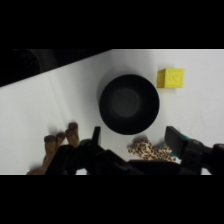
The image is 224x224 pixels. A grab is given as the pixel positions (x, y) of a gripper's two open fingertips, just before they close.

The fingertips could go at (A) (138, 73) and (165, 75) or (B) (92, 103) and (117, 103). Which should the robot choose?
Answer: B

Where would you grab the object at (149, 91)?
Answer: [[135, 96], [162, 98]]

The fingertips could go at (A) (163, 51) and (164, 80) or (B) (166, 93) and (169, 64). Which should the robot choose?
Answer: B

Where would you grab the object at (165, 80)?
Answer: [[167, 92], [171, 65]]

